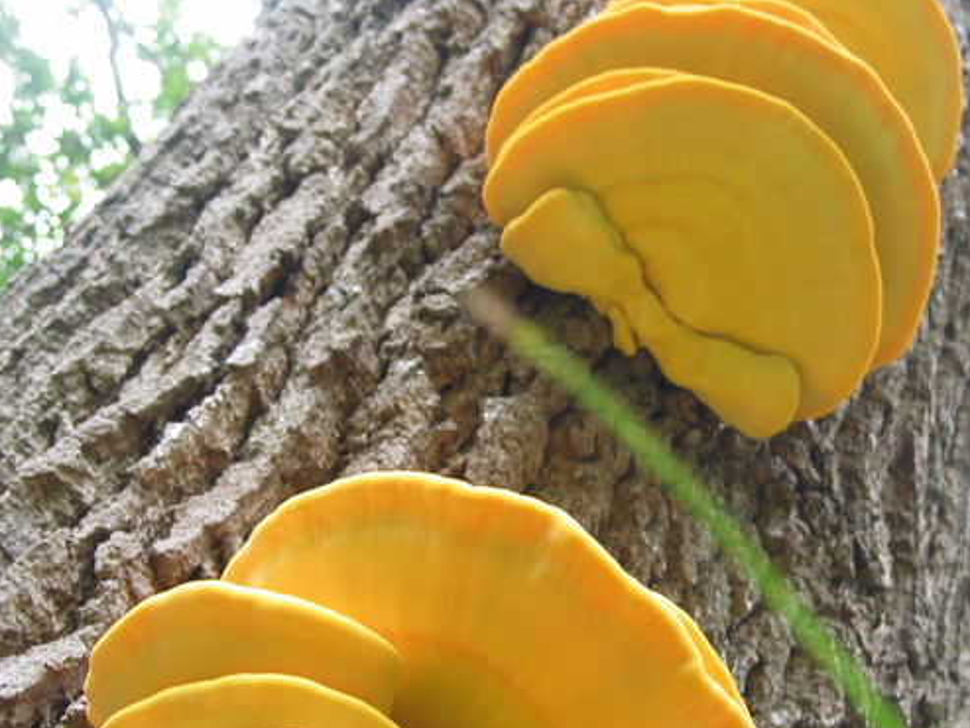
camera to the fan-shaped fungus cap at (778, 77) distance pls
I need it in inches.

23.9 in, roughly.

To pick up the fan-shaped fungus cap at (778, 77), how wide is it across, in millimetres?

It's about 190 mm across.

